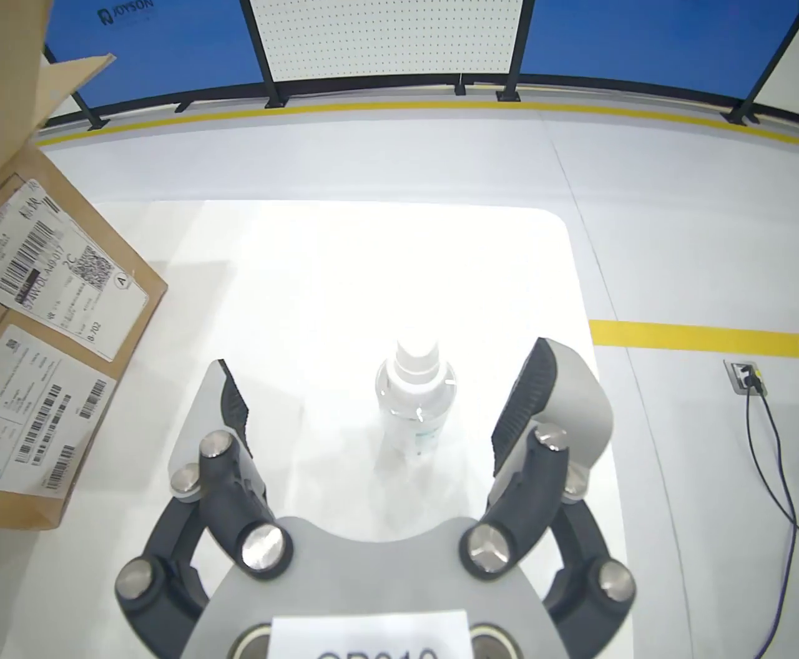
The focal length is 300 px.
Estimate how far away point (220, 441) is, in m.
0.078
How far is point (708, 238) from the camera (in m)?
1.118
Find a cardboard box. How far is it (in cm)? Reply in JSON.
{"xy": [78, 298], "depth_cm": 22.3}
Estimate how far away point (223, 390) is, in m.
0.096
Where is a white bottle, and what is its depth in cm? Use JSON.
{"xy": [414, 385], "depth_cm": 12.1}
